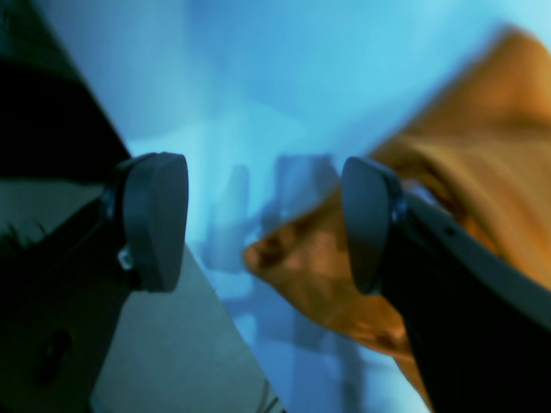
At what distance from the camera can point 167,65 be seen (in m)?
0.26

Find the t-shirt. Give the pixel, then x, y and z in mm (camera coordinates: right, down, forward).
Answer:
[525,189], at (118, -8, 153)

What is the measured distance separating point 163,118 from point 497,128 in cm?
23.7

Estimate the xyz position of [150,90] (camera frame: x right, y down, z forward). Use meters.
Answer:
(-0.111, -0.103, 0.273)

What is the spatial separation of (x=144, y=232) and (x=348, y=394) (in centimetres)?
19.4

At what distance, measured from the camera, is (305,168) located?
21.3cm

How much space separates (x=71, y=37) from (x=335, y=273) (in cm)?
35.4

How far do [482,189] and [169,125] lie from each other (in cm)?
22.8

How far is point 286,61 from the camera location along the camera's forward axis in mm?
213

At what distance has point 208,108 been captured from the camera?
9.67 inches

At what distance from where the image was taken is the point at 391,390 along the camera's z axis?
0.20 meters

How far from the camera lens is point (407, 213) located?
0.08 metres

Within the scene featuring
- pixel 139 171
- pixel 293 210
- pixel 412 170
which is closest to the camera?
pixel 139 171

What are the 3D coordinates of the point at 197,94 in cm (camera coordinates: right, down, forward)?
(-6.2, -8.9, 24.9)

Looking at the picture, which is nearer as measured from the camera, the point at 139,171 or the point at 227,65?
the point at 139,171

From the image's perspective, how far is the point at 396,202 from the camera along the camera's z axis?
0.270ft

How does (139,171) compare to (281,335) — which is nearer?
(139,171)

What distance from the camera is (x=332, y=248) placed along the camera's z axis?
7.39 inches
